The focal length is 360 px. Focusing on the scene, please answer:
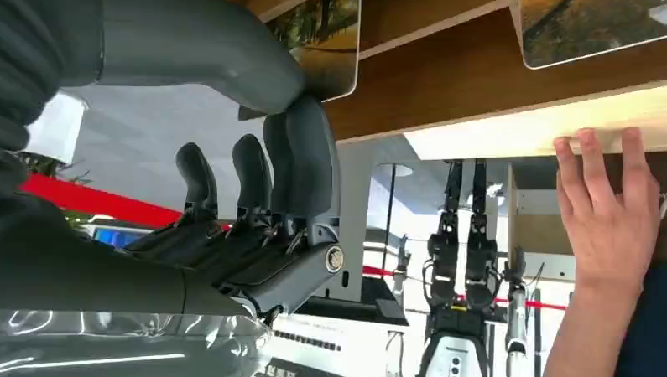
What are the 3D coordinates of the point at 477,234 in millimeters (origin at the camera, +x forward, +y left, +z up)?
(1884, -759, -245)

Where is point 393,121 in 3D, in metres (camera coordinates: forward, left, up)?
(0.139, -0.023, 0.026)

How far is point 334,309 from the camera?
103.7 cm

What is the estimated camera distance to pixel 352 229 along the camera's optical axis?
3.807 feet

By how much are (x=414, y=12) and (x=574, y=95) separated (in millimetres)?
53

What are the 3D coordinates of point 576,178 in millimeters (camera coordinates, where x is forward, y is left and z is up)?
(373, -256, 10)

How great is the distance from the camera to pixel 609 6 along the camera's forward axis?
3.02 inches

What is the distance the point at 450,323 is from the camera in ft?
5.775

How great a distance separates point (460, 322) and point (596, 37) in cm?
189.6

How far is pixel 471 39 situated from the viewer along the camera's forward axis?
0.131 metres

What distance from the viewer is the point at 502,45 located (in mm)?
121

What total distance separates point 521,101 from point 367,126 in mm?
58

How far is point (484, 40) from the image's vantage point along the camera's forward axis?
127 millimetres

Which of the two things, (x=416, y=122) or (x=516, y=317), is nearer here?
(x=416, y=122)

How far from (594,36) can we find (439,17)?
1.59 inches

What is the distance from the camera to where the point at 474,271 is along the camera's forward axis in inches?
72.04

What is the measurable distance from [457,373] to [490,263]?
55.5cm

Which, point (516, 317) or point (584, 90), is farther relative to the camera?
point (516, 317)

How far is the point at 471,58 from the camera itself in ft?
0.420

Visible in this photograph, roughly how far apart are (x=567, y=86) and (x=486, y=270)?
6.268ft
